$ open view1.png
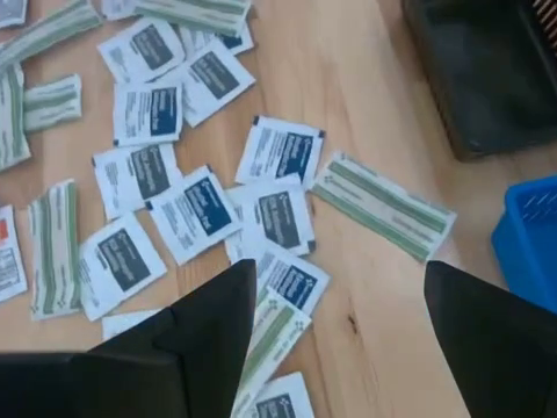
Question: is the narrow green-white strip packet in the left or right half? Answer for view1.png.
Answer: right

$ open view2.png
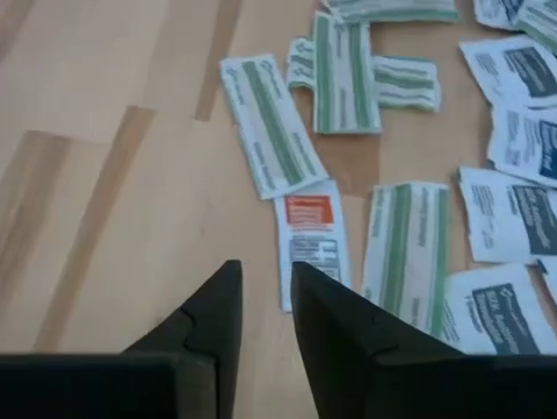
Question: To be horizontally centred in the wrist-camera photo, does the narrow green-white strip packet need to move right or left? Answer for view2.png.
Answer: left

